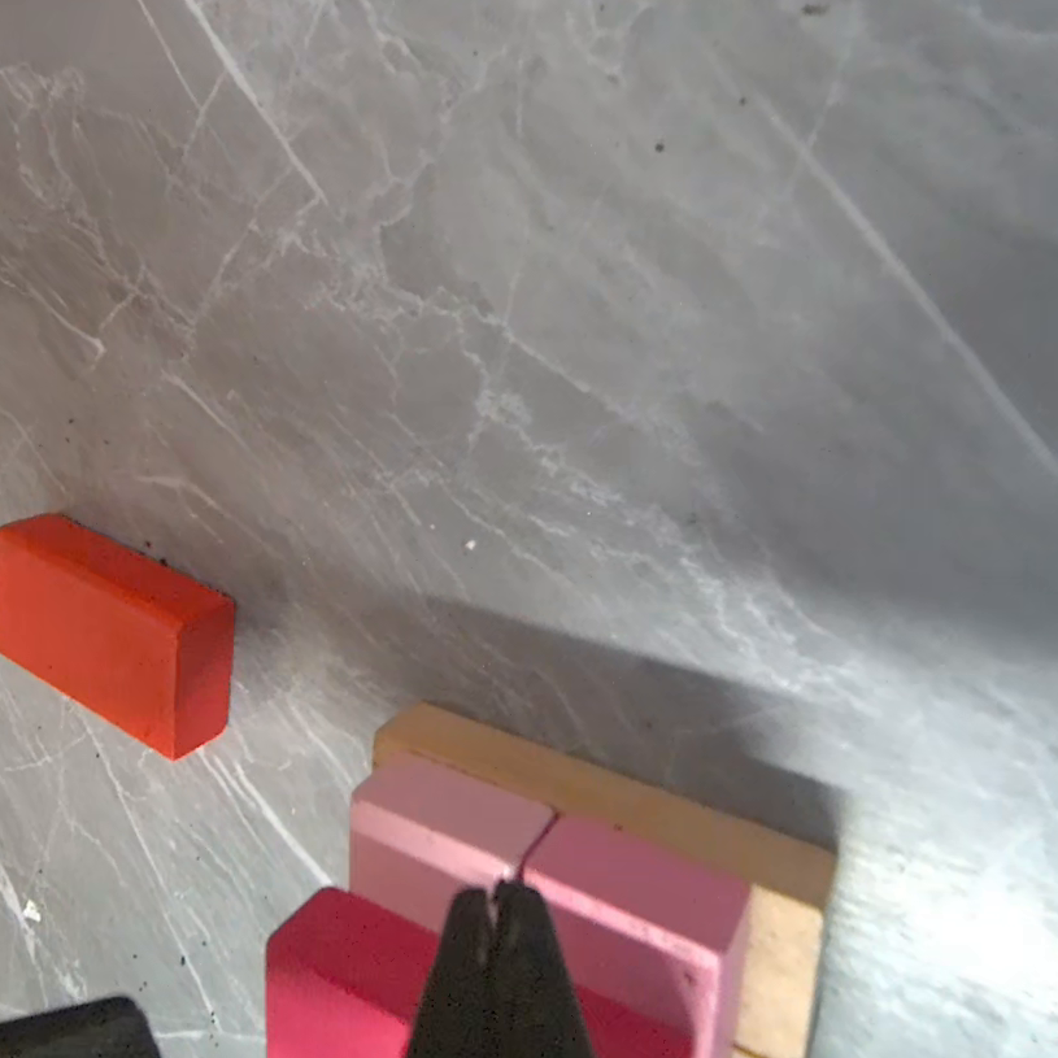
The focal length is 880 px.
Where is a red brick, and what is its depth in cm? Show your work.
Position in the image: (113, 634)
Edge pixels: (73, 700), (148, 556)
Span in pixels = √((148 - 73)² + (700 - 556)²) = 162 px
True span ≈ 3.3 cm
Depth = focal length × true span / span in pixels = 880 × 3.3 / 162 = 17.9 cm
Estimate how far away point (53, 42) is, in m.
0.189
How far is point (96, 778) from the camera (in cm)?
21.7
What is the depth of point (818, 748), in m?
0.129
